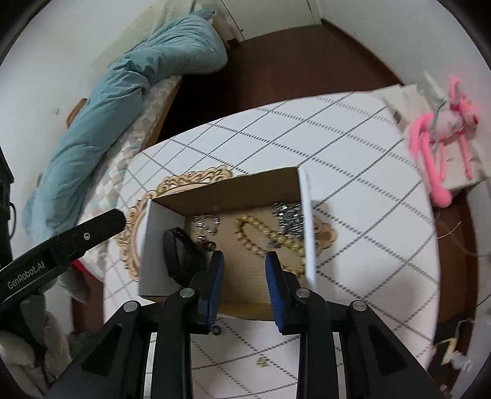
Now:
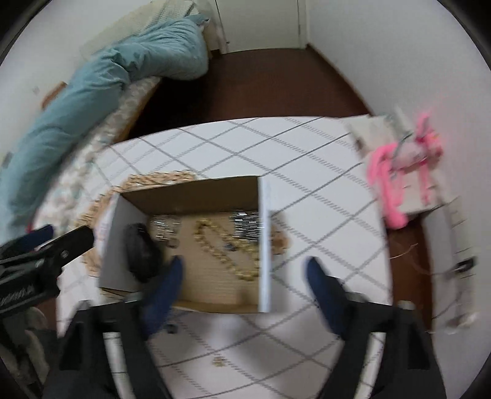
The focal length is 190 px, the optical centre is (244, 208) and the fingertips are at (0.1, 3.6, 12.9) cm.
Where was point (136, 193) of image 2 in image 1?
[171, 196]
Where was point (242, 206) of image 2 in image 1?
[283, 199]
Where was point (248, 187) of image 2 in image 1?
[287, 179]
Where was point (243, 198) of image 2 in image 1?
[283, 190]
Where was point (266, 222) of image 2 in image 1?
[309, 214]
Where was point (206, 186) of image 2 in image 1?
[243, 182]
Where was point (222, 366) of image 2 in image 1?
[266, 366]
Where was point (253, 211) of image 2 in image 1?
[294, 204]
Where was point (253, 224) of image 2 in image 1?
[296, 218]
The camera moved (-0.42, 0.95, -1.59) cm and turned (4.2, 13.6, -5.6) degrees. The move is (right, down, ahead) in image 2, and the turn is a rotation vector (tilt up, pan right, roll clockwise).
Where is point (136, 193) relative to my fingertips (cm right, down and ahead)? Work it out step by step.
In image 1: (171, 196)
Lens distortion: too large to triangulate
Estimated depth ≈ 20.0 cm
Right of the camera ≈ -12.9 cm
Down from the camera ≈ -1.8 cm
From the fingertips = (right, down, depth) - fingertips = (-12.9, -1.8, 20.0) - (0.1, 3.6, 12.9) = (-13.0, -5.4, 7.1) cm
Would closing now pinch that exact spot? no
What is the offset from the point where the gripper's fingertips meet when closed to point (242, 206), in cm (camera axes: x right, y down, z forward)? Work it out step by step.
In image 1: (283, 199)
Lens distortion: small
Corrected for the turn = (283, 199) rotated by (-4.2, -13.6, 5.6) degrees = (237, 215)
Shift in y = 215 - 206 = 9 px, too small to triangulate
Estimated depth ≈ 22.5 cm
Right of the camera ≈ -0.1 cm
Down from the camera ≈ -0.3 cm
From the fingertips = (right, down, depth) - fingertips = (-0.1, -0.3, 22.5) - (0.1, 3.6, 12.9) = (-0.2, -3.9, 9.6) cm
Would closing now pinch that exact spot? no
